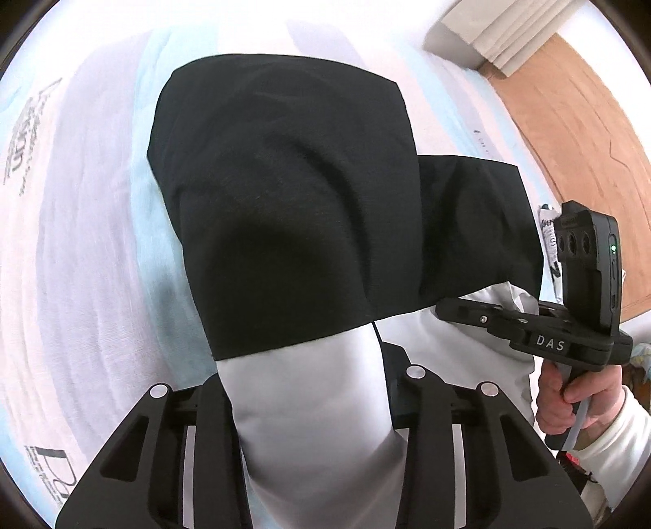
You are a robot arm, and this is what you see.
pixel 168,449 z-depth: 4.7 cm
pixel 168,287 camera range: 16.7 cm
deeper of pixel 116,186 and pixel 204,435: pixel 116,186
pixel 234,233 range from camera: 7.2 cm
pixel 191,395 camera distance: 7.4 cm
